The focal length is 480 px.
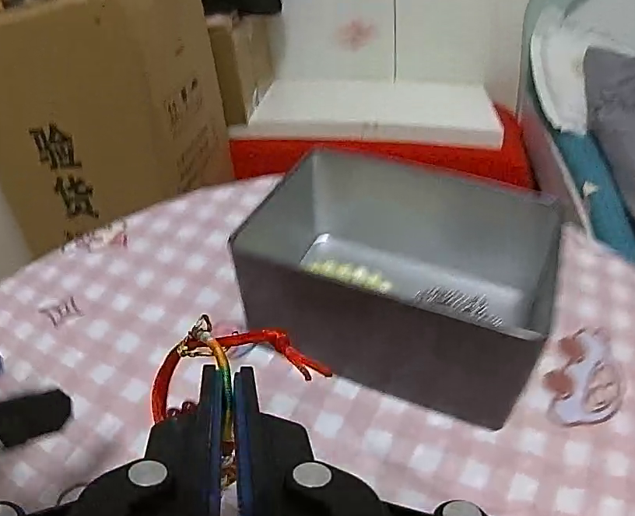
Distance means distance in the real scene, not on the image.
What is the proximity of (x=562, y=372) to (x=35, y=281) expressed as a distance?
33.6cm

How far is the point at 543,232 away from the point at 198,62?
0.85 metres

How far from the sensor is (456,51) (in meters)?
1.25

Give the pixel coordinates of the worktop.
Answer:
(615, 494)

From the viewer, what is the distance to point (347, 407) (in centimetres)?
22.2

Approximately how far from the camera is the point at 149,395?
22.7 centimetres

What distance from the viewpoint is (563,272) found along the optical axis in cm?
28.4

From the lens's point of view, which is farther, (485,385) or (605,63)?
(605,63)

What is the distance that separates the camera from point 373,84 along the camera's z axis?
1325mm

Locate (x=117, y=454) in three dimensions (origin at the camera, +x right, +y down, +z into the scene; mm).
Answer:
(-92, 94, 201)

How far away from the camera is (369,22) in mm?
1242

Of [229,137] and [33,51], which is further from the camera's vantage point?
[229,137]

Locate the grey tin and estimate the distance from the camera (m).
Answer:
[389, 323], 0.193 m

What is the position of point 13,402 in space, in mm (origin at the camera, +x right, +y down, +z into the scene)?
(-100, 50, 134)

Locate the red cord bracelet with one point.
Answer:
(175,377)

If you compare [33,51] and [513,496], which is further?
[33,51]

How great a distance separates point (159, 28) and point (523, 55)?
1.00 m

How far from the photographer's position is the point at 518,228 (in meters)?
0.24

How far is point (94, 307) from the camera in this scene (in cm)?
27.4

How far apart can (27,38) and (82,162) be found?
265 millimetres
